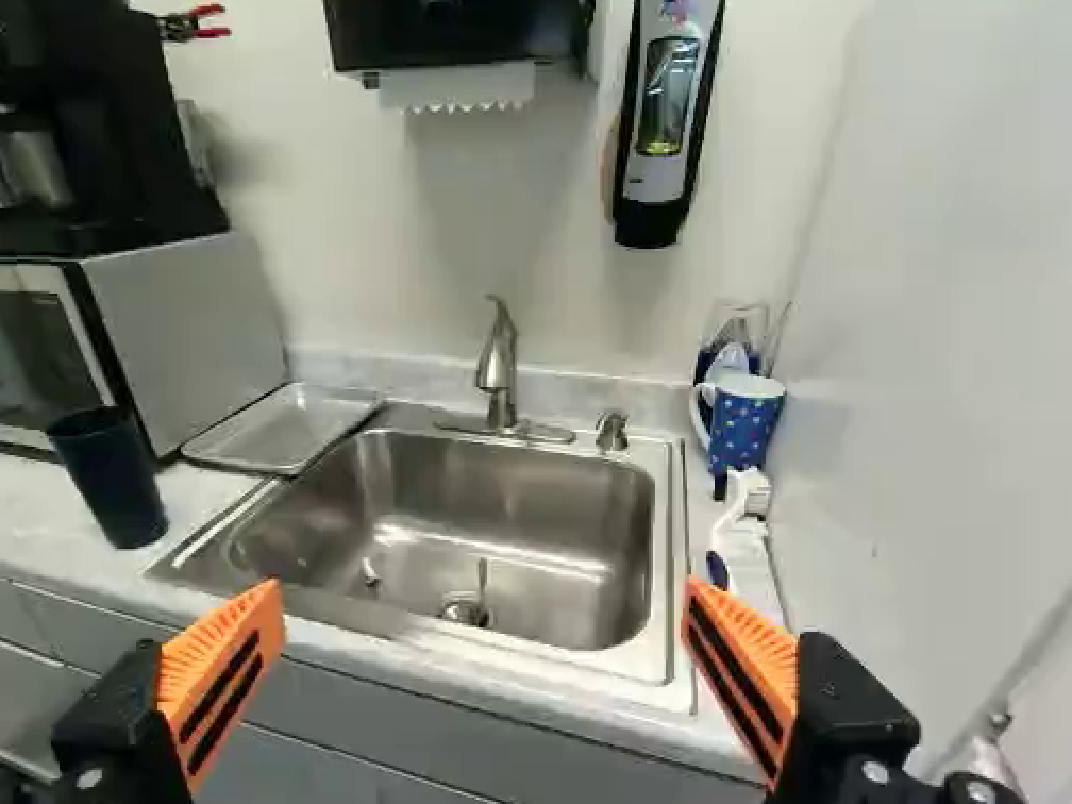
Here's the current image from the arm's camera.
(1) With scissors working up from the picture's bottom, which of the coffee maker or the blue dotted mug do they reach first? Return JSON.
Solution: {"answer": "the blue dotted mug"}
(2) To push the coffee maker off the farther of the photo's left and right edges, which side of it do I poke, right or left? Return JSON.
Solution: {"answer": "left"}
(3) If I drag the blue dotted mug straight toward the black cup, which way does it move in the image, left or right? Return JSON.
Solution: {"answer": "left"}
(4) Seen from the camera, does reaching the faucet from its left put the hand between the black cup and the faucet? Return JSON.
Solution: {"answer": "yes"}
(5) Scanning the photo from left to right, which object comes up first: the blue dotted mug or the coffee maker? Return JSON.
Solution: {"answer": "the coffee maker"}
